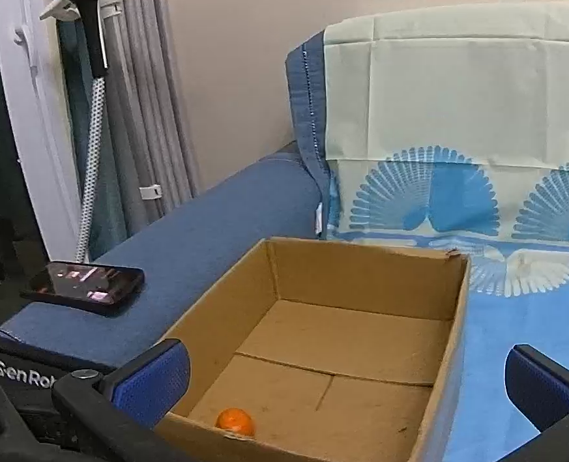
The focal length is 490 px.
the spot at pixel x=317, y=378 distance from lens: 557 mm
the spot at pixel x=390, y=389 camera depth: 518 mm
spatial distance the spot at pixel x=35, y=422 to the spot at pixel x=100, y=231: 1066 mm
